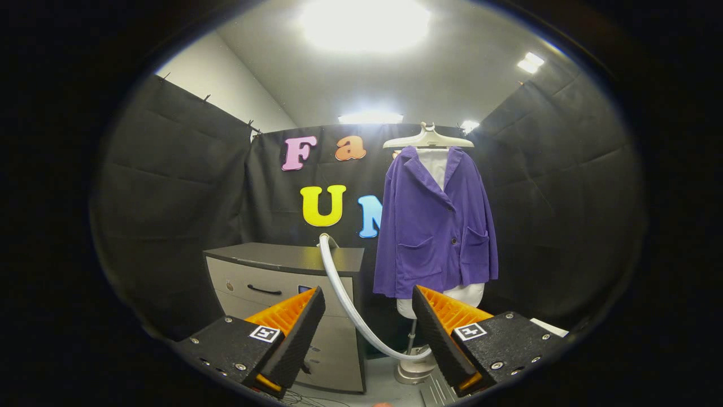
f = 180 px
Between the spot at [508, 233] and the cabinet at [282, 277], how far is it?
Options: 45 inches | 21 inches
45 inches

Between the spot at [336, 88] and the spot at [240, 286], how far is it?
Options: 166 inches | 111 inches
111 inches

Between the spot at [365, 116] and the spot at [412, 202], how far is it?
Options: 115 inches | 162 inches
115 inches

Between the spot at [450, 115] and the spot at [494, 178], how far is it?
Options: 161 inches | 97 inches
97 inches

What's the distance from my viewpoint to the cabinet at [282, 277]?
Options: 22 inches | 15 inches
15 inches

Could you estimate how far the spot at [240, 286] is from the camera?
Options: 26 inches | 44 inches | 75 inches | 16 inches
16 inches

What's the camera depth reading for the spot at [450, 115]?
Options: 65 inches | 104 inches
104 inches

